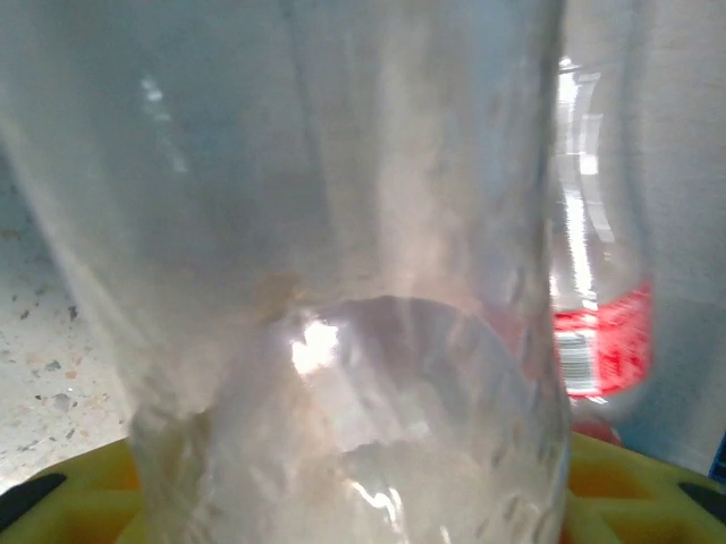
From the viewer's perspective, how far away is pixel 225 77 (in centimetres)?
12.0

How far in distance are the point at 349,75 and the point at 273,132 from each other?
0.111ft

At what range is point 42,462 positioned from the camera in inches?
4.42

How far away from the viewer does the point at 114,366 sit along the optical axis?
11.8 cm

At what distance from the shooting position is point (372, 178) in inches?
6.08

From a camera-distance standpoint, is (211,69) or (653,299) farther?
(653,299)

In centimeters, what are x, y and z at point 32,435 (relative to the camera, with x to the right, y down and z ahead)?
(-8.3, 4.1, 11.0)

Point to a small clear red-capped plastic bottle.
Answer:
[339,226]

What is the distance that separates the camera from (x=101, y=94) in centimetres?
10.4

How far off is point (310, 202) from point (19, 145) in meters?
0.07

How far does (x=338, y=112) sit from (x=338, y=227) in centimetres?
3.7

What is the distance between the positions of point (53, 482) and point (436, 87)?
162mm

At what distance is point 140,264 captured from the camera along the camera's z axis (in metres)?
0.12

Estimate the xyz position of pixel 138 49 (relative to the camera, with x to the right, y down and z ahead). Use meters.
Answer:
(-0.055, -0.054, 0.107)

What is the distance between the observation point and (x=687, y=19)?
0.28 m

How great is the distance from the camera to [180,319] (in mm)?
121

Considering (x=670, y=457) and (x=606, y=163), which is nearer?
(x=606, y=163)

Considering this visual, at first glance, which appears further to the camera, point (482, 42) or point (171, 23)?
point (482, 42)
